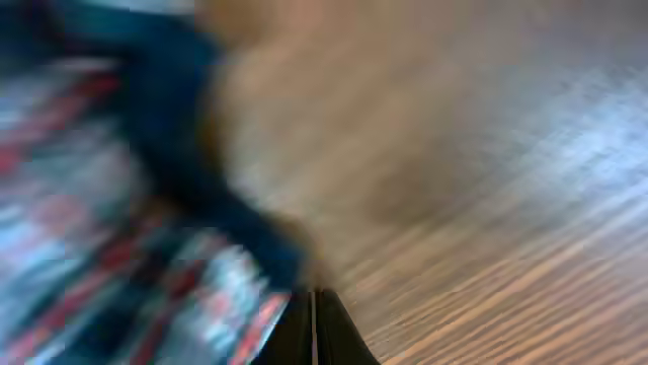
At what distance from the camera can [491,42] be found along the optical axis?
10.0 cm

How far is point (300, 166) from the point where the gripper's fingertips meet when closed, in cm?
4.6

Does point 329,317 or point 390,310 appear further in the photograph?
point 390,310

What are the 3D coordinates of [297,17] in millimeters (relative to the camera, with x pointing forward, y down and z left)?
(102, -51, 7)

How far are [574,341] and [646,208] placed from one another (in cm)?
6.0

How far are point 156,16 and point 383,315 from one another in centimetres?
13.7

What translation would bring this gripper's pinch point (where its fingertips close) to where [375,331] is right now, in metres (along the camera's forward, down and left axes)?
(0.043, 0.028, -0.023)

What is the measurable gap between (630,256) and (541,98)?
7.0cm

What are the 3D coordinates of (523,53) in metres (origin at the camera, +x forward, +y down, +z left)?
(0.100, -0.039, -0.063)

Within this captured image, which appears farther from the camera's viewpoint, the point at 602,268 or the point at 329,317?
the point at 602,268

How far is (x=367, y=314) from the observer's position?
0.136 metres

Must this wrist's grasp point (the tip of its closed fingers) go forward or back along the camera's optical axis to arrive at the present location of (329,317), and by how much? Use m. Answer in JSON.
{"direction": "back", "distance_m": 0.024}

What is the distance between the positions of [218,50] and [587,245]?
0.147 m

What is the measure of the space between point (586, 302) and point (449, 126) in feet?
0.298

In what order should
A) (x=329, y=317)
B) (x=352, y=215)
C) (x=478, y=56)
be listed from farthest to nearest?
(x=352, y=215), (x=478, y=56), (x=329, y=317)

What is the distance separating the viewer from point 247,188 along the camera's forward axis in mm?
121

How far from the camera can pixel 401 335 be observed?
138mm

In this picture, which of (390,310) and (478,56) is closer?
(478,56)

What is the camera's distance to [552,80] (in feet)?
0.335

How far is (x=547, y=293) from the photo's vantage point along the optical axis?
0.126 meters

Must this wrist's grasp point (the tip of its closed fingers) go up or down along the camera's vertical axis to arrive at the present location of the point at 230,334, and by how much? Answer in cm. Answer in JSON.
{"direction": "down", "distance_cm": 3.0}

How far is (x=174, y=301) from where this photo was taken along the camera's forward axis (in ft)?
0.441

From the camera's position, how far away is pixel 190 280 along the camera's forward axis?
13.2 cm

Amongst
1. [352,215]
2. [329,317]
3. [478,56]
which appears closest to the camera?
[329,317]

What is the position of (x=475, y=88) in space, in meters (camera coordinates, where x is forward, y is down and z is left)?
(0.105, -0.030, -0.049)

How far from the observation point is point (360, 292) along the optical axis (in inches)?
5.22

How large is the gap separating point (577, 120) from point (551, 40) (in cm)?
2.7
